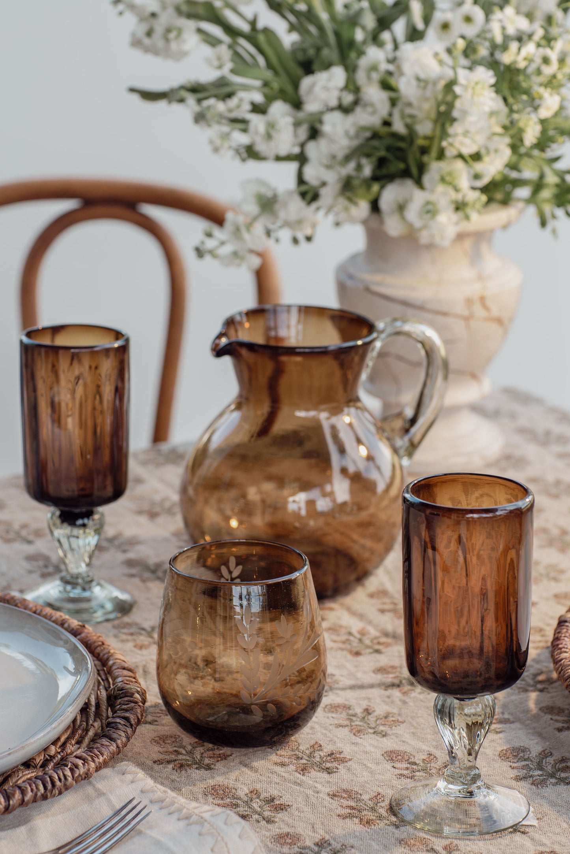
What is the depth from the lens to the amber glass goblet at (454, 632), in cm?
108.9
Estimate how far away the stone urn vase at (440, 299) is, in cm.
163.1
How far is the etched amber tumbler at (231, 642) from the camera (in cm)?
113.4
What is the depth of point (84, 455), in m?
1.326
